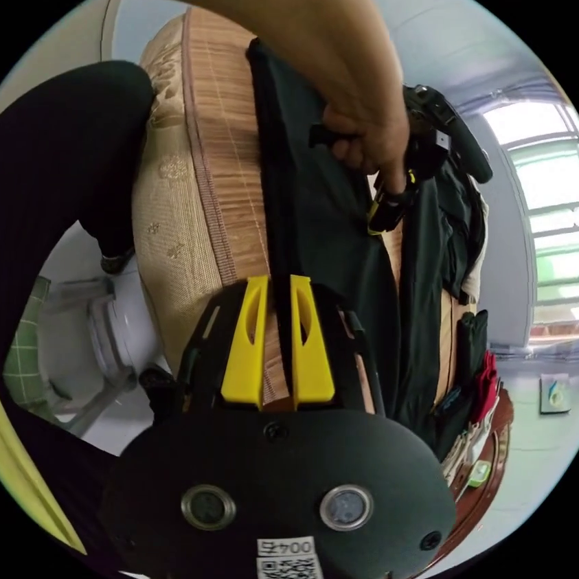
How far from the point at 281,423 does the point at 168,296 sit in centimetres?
17.3

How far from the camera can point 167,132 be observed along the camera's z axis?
0.14 meters

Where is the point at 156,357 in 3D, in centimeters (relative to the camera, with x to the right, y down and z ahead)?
(-58.6, 30.5, 69.5)

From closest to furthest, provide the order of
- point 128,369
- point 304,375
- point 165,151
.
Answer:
point 304,375
point 165,151
point 128,369

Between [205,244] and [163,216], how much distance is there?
0.06 m

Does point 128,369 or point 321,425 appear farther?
point 128,369

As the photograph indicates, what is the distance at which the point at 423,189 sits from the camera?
0.36 metres

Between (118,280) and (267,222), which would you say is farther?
(118,280)

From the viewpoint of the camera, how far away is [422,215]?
1.177ft

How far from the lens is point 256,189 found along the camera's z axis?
190 mm

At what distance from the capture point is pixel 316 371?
0.07 metres

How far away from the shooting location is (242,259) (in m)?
0.18

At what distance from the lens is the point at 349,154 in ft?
0.55

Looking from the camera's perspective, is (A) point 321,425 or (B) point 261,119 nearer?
(A) point 321,425

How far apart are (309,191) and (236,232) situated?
109 mm

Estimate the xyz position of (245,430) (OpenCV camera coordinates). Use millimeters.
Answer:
(-12, 40, 45)

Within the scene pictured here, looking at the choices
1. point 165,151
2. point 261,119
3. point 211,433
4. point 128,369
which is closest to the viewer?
point 211,433

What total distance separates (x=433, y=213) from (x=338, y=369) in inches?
20.17

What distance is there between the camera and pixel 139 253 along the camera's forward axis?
175mm

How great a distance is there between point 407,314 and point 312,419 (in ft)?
1.15

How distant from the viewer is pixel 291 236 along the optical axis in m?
0.20

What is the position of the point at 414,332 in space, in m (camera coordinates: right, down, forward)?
(0.263, 0.091, 0.347)

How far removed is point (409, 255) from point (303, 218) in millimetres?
270
